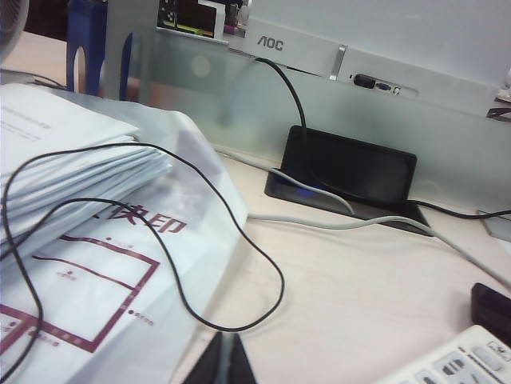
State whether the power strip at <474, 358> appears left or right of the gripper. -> Pretty sure it's right.
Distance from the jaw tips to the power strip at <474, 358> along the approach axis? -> Approx. 12.9 cm.
